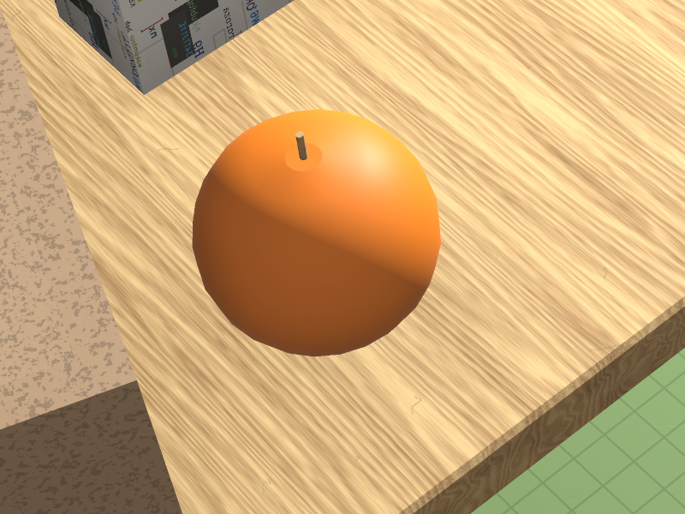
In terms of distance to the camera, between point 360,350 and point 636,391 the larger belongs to point 636,391.
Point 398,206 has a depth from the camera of 51.2 cm.
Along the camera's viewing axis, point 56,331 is 56.8 cm out.
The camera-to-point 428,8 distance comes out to 65.1 cm.
